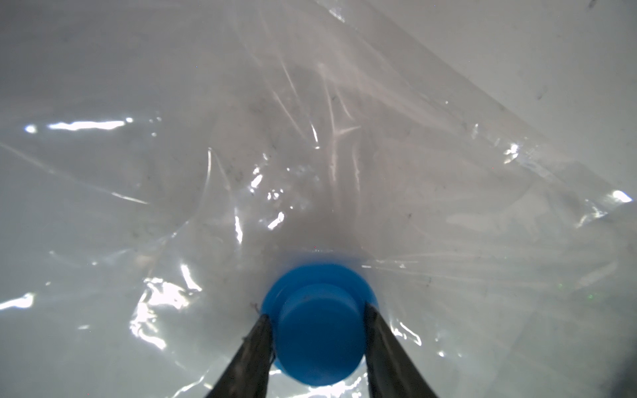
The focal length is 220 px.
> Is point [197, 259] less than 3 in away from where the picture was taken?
No
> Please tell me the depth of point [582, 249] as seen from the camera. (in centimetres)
About 12.2 cm from the camera.
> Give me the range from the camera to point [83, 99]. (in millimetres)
Depth: 87 mm.
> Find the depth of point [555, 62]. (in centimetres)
Approximately 11.2 cm.
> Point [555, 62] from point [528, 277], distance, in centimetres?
They're about 10.4 cm apart.
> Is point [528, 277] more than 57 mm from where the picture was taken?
Yes
